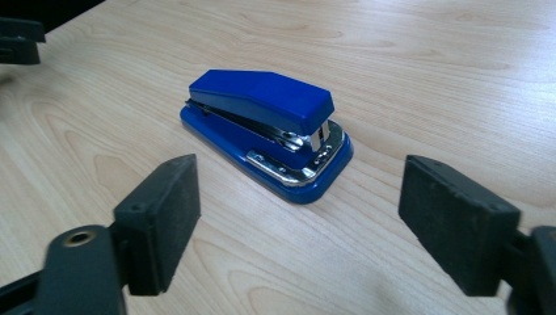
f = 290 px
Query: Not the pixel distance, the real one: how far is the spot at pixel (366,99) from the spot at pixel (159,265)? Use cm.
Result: roughly 18.5 cm
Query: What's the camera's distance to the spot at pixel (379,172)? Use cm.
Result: 17.1 cm, roughly.
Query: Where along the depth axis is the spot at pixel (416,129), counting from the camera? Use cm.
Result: That's 18.6 cm.
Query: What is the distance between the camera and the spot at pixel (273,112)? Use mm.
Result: Roughly 146 mm from the viewpoint.
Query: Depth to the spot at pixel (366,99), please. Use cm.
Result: Maybe 21.2 cm.
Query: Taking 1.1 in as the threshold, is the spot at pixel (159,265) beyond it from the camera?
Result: yes
